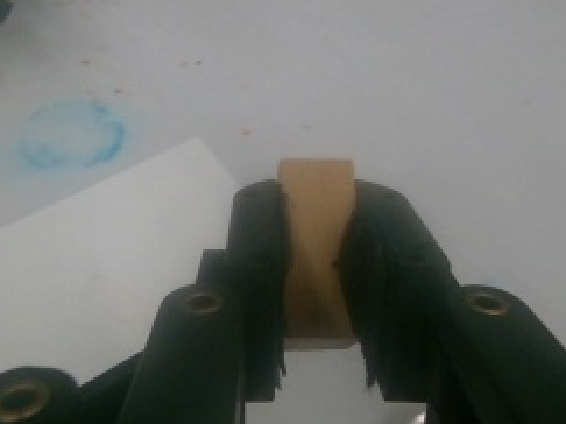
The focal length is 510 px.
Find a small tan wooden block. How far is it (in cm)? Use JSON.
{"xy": [317, 180], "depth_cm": 10.4}
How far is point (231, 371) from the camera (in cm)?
6.0
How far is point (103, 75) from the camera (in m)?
0.272
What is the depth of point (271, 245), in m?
0.083
